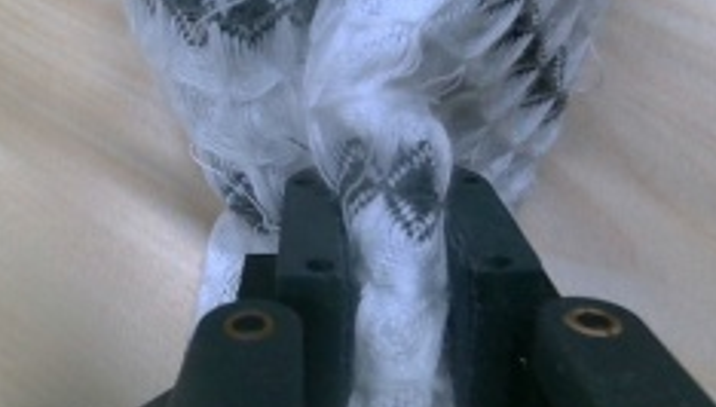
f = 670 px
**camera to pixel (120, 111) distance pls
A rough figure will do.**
14 cm.

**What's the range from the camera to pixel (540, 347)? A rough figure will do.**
7 cm.

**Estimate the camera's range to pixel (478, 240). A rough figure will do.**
8 cm.

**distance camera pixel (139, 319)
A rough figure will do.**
12 cm.

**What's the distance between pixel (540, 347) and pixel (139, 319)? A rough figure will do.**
8 cm.

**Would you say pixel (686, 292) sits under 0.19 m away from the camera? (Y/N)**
Y.

